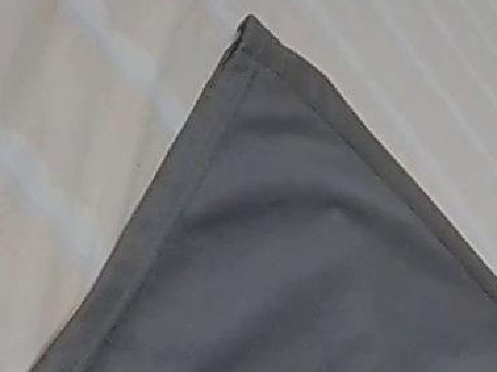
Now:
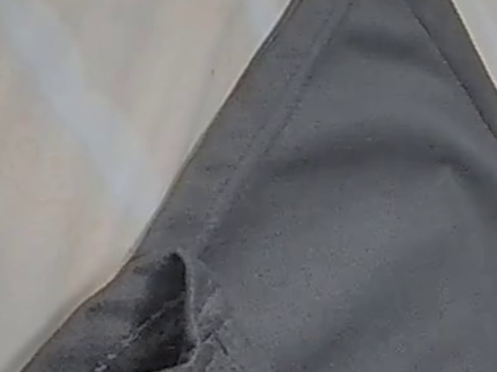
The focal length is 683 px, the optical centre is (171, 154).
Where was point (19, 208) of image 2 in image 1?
[16, 266]
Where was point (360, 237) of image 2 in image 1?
[264, 267]
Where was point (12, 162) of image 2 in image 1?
[9, 238]
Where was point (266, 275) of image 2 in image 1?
[191, 298]
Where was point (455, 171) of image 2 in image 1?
[344, 211]
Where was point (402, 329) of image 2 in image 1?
[308, 332]
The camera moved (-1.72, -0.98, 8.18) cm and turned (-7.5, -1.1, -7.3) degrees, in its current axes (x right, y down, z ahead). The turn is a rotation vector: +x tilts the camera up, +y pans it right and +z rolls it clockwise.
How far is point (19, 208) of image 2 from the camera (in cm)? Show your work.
Match in image 1: (16, 266)
Lens distortion: small
Corrected for the turn = (16, 266) rotated by (7.5, 1.1, 7.3) degrees = (24, 156)
Shift in y = 156 − 208 = -52 px
Pixels from centre = 156 − 154 = 2 px
Depth = (focal length × move down − pixels from centre × move ahead) / shift = (683 × (-0.98) − 2 × 8.18) / (-52) = (-669.34 − 16.36) / (-52) = -685.7 / (-52) = 13.2 cm
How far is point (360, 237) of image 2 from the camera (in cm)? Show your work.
Match in image 1: (264, 267)
Lens distortion: small
Corrected for the turn = (264, 267) rotated by (7.5, 1.1, 7.3) degrees = (267, 189)
Shift in x = 267 − 360 = -93 px
Pixels from centre = 267 − 171 = 96 px
Depth = (focal length × move right − pixels from centre × move ahead) / shift = (683 × (-1.72) − 96 × 8.18) / (-93) = (-1174.76 − 785.28) / (-93) = -1960.04 / (-93) = 21.1 cm
